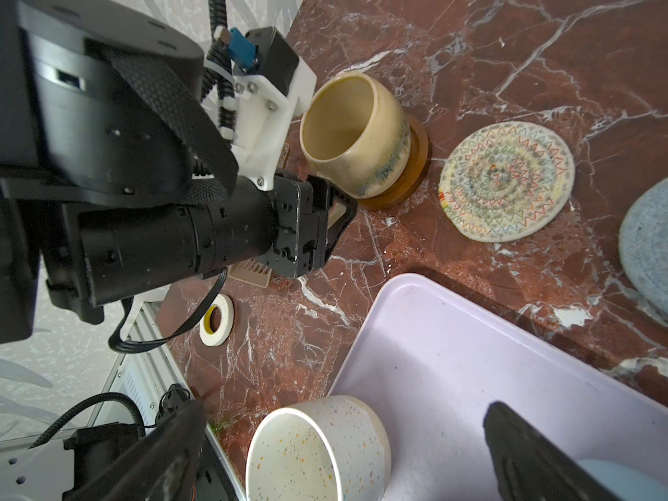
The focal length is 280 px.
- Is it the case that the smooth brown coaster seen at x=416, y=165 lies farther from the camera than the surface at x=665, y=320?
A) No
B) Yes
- B
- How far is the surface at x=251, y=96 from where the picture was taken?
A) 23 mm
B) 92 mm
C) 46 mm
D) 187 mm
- D
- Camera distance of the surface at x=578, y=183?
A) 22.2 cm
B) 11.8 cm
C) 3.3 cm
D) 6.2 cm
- A
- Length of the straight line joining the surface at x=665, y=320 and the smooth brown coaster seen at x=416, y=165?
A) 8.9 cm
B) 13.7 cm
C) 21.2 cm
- C
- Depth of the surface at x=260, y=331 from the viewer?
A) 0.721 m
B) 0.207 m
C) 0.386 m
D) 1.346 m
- C
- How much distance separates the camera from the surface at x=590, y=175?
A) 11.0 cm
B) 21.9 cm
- B
